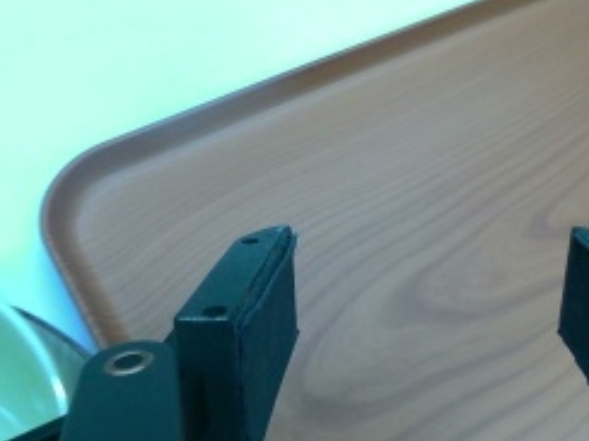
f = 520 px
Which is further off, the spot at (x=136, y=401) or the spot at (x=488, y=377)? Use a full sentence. Between the spot at (x=136, y=401) and the spot at (x=488, y=377), the object deeper in the scene is the spot at (x=488, y=377).
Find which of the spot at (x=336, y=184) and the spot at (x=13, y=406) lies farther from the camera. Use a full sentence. In terms of distance to the camera, between the spot at (x=336, y=184) and the spot at (x=13, y=406) the larger belongs to the spot at (x=336, y=184).
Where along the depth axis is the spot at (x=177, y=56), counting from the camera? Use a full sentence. The spot at (x=177, y=56) lies at roughly 25.8 centimeters from the camera.
